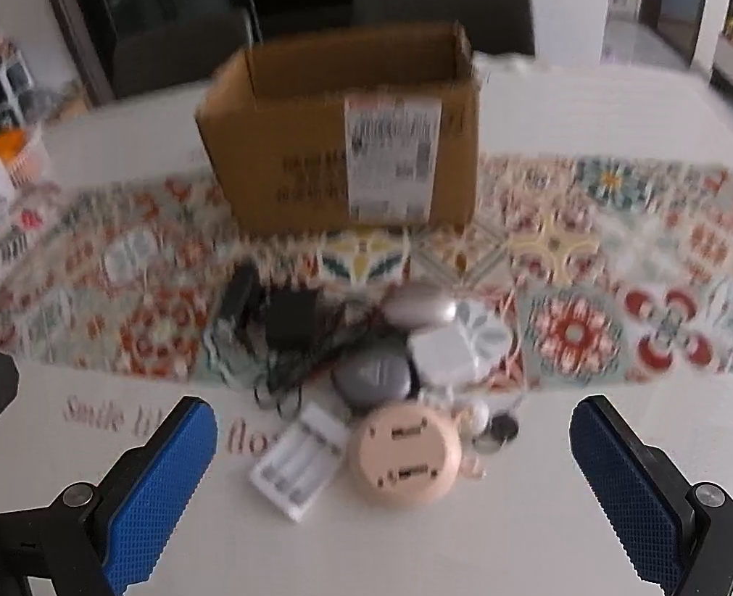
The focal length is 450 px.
Between the spot at pixel <507, 428> and the spot at pixel <125, 54>, which is nearer the lens?
The spot at pixel <507, 428>.

From the camera's viewpoint, is the spot at pixel <158, 373> closer in than the spot at pixel <425, 445>? Write 1 for yes and 0 for no.
0

How far from the camera would you say the spot at pixel <173, 167> is? In cm, please.
Approximately 57.1 centimeters.

